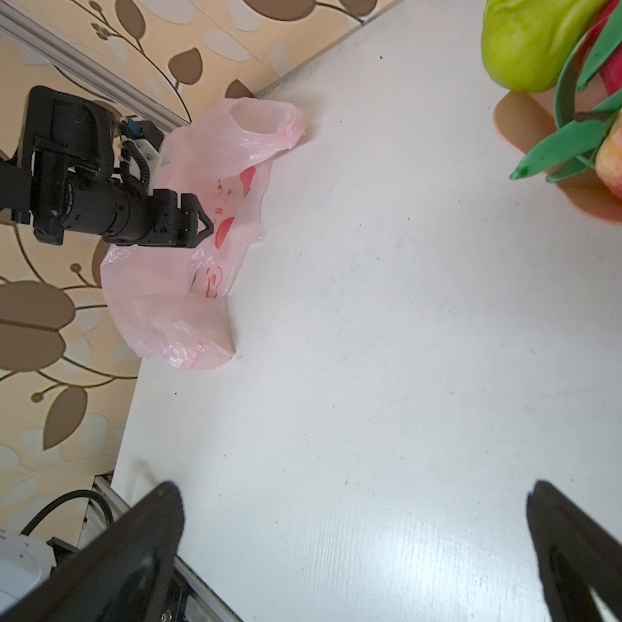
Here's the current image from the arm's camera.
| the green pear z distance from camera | 7.9 inches |
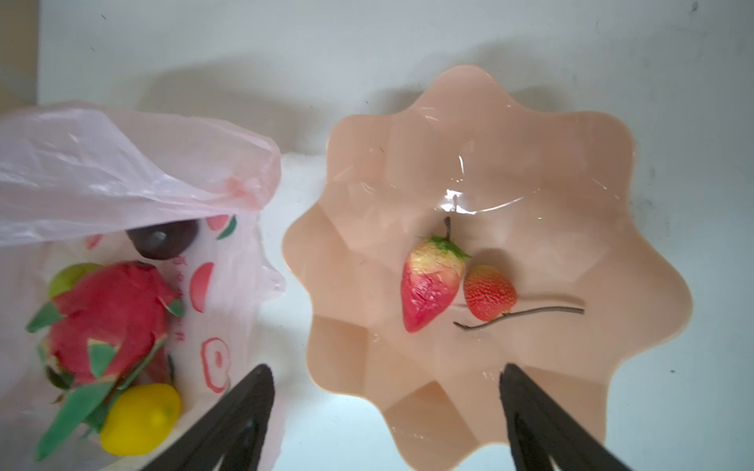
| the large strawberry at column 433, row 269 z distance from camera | 8.0 inches |
